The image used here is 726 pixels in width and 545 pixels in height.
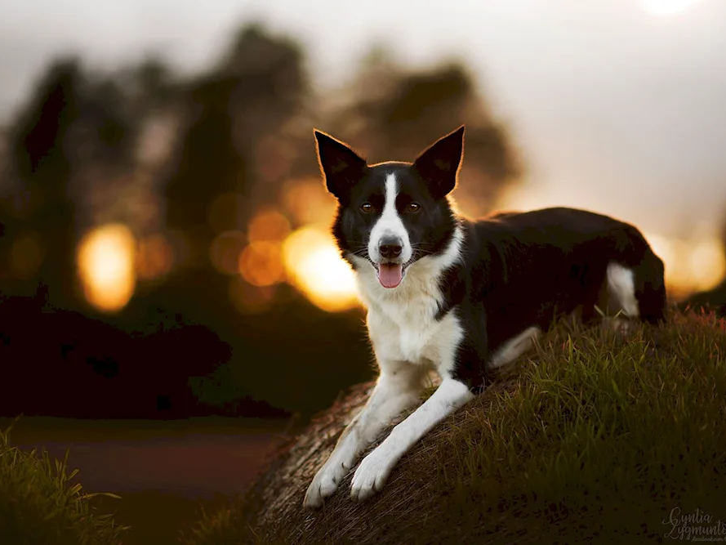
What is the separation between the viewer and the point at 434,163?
5.10 meters

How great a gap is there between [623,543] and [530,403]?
99 cm

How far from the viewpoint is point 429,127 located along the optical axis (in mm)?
14913

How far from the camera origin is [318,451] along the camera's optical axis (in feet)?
20.8

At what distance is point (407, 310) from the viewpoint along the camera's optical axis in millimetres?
5171

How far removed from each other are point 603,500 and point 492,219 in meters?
2.72

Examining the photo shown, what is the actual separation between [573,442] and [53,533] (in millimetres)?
2931

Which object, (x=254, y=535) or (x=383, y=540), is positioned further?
(x=254, y=535)

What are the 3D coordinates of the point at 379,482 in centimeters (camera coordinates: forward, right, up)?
(469, 10, -125)

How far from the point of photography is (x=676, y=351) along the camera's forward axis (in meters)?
5.12

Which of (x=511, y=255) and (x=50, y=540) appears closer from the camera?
(x=50, y=540)

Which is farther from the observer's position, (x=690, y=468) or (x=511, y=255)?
(x=511, y=255)

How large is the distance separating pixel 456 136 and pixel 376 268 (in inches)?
39.4

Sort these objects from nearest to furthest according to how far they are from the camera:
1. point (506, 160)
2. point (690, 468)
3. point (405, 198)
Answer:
point (690, 468) < point (405, 198) < point (506, 160)

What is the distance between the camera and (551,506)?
398 centimetres

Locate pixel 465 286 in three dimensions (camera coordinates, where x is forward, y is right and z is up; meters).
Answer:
(5.23, 0.69, -0.09)

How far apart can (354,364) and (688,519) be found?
407 inches

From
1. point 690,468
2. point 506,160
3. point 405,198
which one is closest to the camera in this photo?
point 690,468

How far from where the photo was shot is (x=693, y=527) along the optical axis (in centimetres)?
375

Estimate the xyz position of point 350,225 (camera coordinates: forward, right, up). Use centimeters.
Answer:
(503, -8, 30)

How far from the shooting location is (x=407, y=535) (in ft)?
13.9

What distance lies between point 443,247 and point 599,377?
1.27m

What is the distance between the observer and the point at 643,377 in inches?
180
